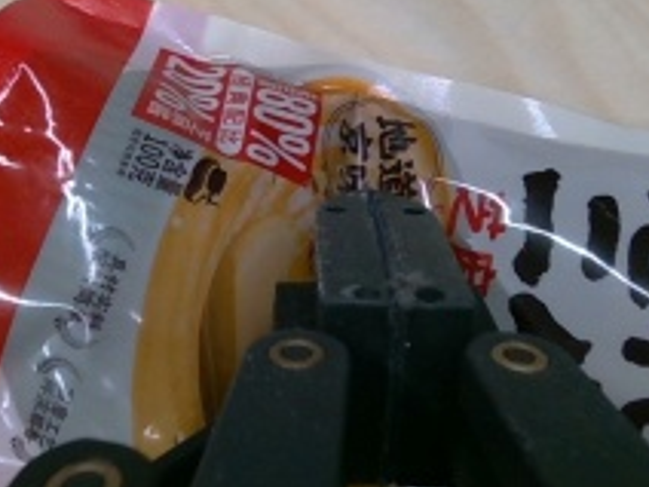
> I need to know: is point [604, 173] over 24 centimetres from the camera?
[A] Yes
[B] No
B
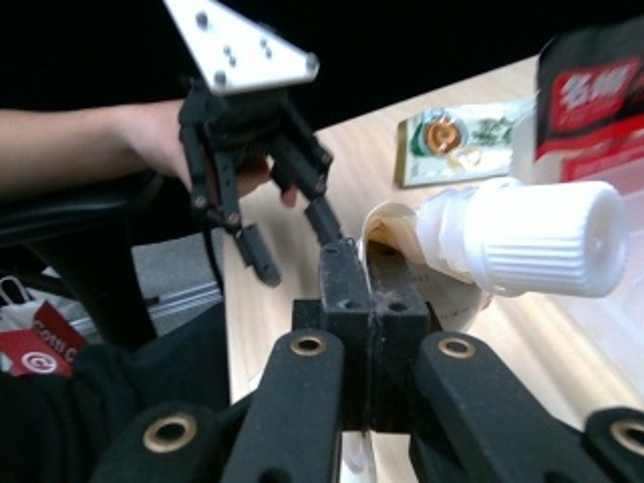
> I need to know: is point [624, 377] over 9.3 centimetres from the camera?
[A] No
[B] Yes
B
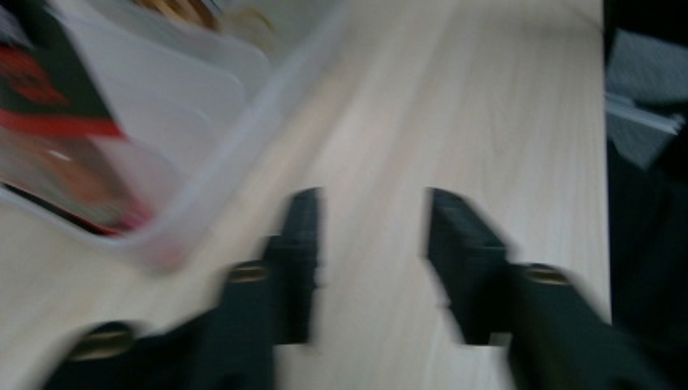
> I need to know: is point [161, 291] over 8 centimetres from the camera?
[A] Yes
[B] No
A
